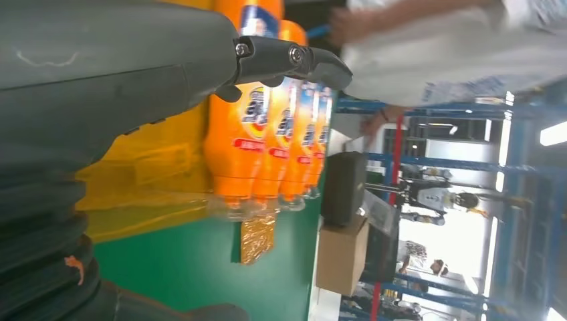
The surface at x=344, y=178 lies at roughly 0.945 m from the camera.
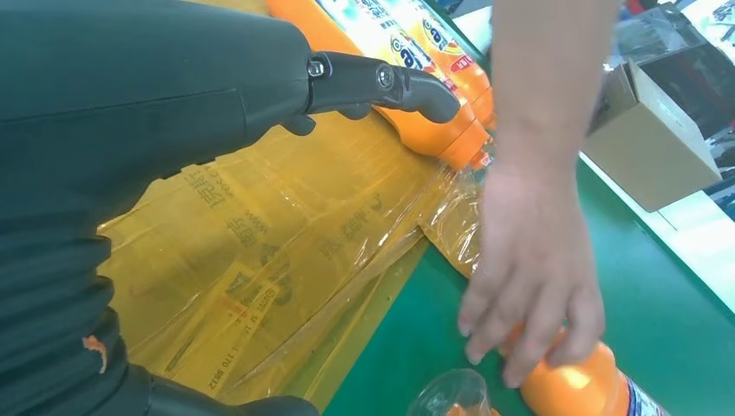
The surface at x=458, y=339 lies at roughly 0.318 m from the camera.
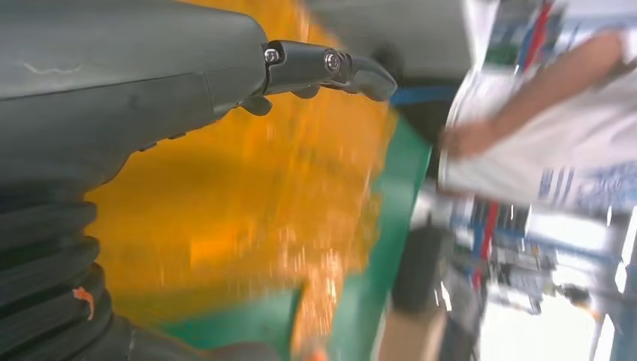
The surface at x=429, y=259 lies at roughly 0.887 m from the camera.
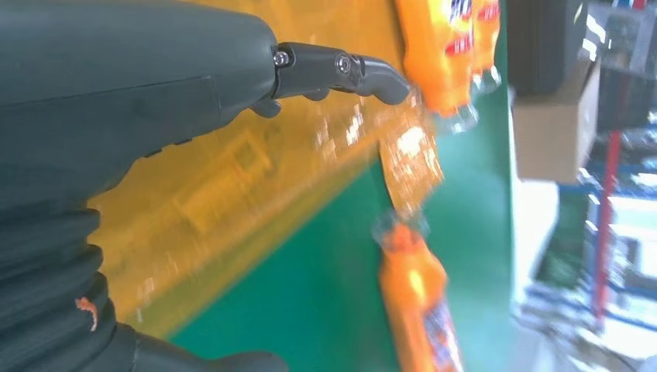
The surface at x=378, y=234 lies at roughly 0.408 m from the camera.
